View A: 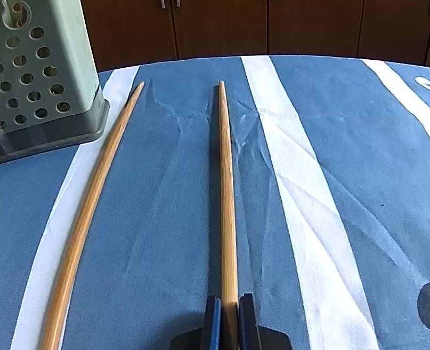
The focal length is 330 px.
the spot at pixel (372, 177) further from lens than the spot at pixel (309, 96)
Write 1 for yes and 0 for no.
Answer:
0
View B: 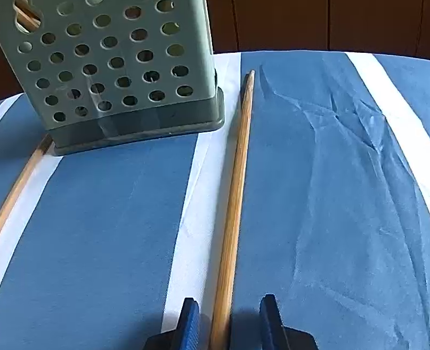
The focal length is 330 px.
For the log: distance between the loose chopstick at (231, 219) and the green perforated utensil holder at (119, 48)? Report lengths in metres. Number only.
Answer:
0.119
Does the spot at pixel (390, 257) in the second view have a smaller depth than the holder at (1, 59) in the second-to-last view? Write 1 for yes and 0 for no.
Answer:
1
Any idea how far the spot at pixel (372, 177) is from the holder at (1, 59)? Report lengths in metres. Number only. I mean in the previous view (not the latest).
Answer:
0.249
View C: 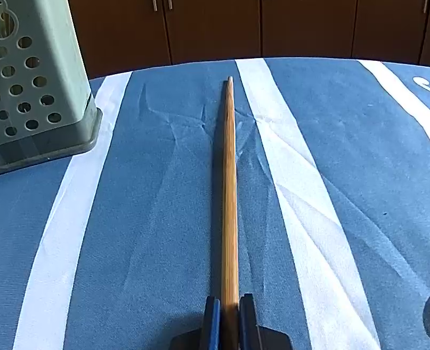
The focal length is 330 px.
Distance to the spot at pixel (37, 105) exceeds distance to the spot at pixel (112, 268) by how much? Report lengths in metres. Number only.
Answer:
0.048
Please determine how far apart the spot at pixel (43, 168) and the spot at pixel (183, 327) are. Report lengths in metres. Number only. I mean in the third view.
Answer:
0.161
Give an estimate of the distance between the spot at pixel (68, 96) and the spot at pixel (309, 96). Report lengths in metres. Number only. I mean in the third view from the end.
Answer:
0.184
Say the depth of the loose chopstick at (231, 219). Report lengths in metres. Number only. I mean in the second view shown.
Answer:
0.159
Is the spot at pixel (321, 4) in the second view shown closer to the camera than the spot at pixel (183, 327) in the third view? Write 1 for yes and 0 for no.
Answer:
0
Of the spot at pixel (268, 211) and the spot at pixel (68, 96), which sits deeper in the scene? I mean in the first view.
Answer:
spot at pixel (68, 96)
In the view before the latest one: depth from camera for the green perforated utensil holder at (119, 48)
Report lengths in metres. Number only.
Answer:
0.181
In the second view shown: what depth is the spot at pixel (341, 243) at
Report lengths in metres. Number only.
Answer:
0.144
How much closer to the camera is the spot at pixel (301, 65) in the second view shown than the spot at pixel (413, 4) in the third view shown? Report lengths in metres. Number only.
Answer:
0.882
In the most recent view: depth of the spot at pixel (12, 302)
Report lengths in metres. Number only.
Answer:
0.135
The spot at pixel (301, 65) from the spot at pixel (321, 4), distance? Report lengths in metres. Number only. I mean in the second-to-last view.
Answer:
1.115
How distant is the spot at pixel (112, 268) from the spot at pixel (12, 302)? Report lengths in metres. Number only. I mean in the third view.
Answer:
0.059
